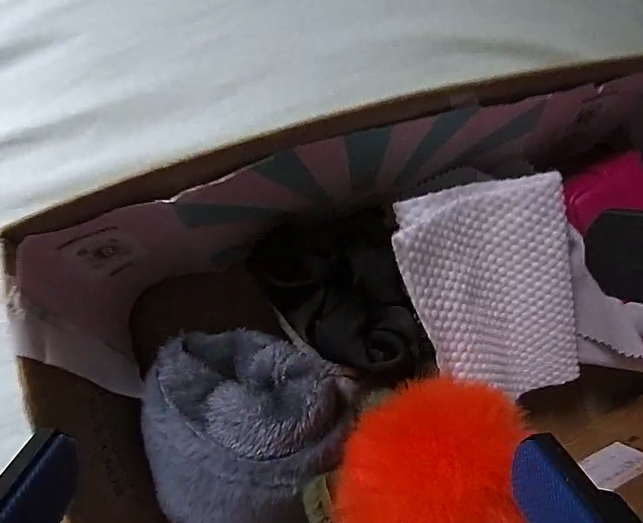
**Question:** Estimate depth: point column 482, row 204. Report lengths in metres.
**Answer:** 0.186

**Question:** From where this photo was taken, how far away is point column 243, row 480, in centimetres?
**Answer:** 16.1

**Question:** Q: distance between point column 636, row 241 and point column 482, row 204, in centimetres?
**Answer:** 9.8

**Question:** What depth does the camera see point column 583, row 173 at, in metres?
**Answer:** 0.212

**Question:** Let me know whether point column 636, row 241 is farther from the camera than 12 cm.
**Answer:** No.

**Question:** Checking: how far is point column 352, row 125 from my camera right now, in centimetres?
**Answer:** 17.2

